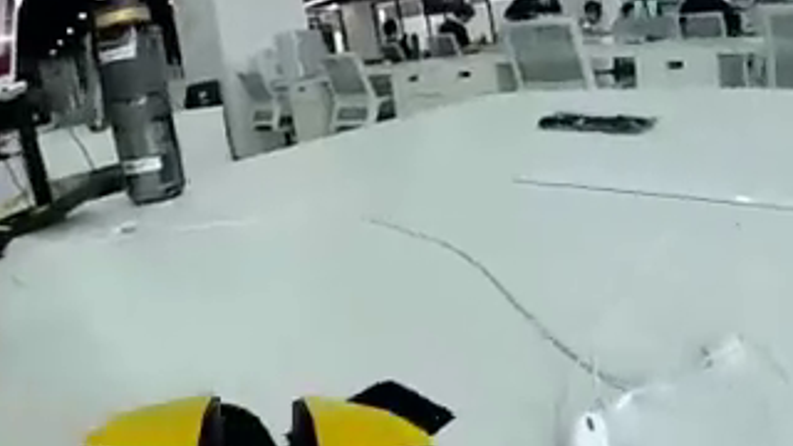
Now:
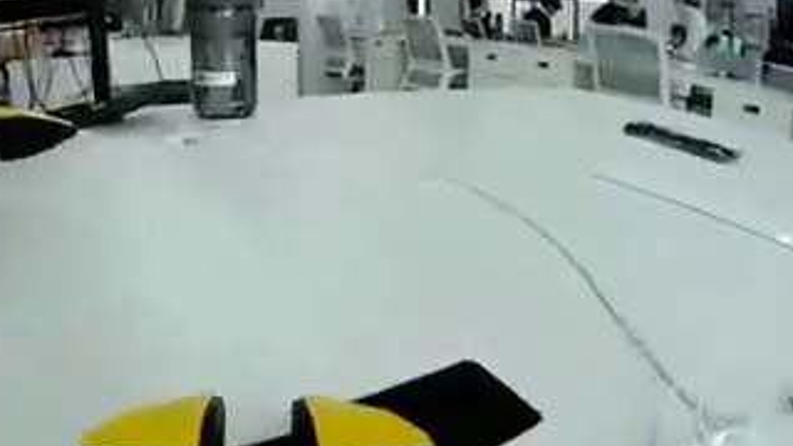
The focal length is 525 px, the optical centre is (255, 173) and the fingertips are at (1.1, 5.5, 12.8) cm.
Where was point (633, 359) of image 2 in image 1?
[541, 346]
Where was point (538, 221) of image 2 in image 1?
[450, 240]
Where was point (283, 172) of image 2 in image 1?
[217, 242]
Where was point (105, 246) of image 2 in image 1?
[65, 341]
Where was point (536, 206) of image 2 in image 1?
[450, 226]
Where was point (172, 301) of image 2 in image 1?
[133, 376]
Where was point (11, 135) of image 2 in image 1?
out of view
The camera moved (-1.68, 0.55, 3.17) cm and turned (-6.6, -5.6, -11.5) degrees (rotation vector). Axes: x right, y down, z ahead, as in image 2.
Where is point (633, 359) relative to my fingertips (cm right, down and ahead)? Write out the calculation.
Match in image 1: (541, 346)
Lens distortion: too large to triangulate
Depth ≈ 13.9 cm
Right of the camera ≈ 13.2 cm
Down from the camera ≈ 6.5 cm
From the fingertips = (right, down, depth) - fingertips = (13.2, 6.5, 13.9) - (1.1, 5.5, 12.8) = (12.1, 1.0, 1.1) cm
Between the fingers? no
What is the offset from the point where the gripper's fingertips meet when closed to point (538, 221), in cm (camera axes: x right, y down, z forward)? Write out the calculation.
Match in image 1: (450, 240)
Lens distortion: too large to triangulate
Depth ≈ 26.6 cm
Right of the camera ≈ 16.1 cm
Down from the camera ≈ 2.8 cm
From the fingertips = (right, down, depth) - fingertips = (16.1, 2.8, 26.6) - (1.1, 5.5, 12.8) = (15.0, -2.7, 13.8) cm
Between the fingers? no
